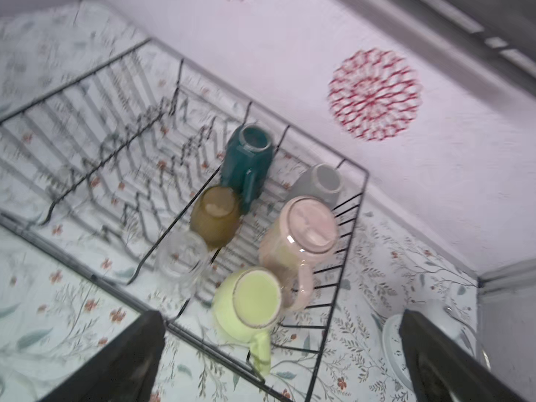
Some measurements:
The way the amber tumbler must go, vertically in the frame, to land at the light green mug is down.
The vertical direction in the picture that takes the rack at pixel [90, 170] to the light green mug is down.
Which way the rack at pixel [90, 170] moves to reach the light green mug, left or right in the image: right.
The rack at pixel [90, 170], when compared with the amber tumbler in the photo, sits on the left.
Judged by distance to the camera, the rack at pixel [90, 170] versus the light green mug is farther.
